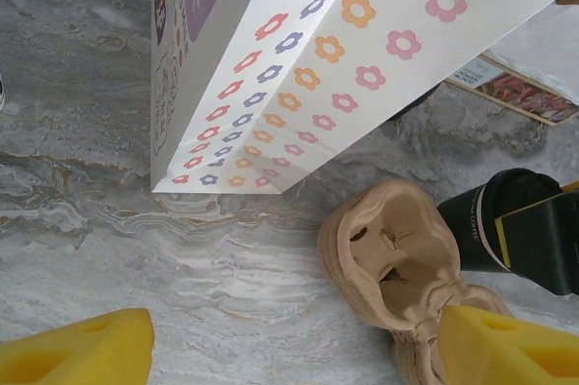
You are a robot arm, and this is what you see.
[request] Does the cup carrier @ (401, 253) have to move left or right to be centred horizontally in the picture?
[A] left
[B] right
[reply] A
[request] Which way must the bag @ (303, 58) move to reach the cup carrier @ (401, 253), left or right?
[A] left
[B] right
[reply] B
[request] Destination is the bag @ (303, 58). Moving the cup carrier @ (401, 253) there: closer to the camera or farther from the camera?
[A] closer
[B] farther
[reply] A
[request] robot gripper, avoid the bag @ (303, 58): which vertical image direction?
[A] up
[B] down
[reply] B
